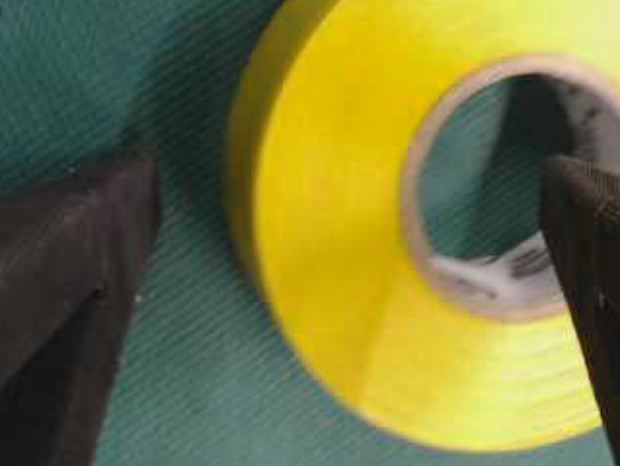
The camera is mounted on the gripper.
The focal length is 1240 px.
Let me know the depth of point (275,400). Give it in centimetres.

18.2 cm

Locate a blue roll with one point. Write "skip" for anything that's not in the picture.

skip

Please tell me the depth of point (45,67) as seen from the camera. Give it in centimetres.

15.8 cm

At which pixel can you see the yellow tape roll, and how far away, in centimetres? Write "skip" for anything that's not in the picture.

(502,166), 18.0 cm

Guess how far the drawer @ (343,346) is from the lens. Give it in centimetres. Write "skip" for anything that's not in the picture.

skip

